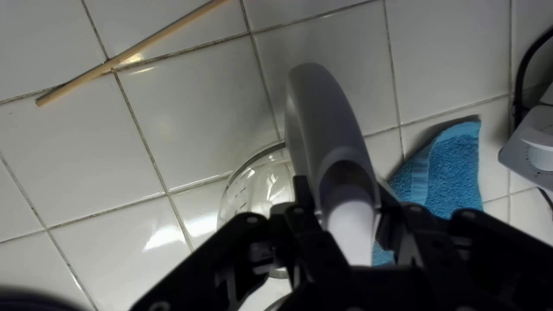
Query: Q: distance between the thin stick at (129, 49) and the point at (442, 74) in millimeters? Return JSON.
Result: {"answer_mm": 262}
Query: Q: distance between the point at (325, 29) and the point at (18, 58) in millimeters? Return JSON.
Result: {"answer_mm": 234}
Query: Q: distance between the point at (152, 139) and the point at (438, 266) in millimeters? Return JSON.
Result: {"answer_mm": 241}
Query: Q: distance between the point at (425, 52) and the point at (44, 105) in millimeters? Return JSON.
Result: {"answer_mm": 315}
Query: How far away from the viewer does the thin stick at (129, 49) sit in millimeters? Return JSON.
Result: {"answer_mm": 243}
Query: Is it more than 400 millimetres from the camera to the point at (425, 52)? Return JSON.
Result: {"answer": false}
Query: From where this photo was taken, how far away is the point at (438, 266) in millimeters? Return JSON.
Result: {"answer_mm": 88}
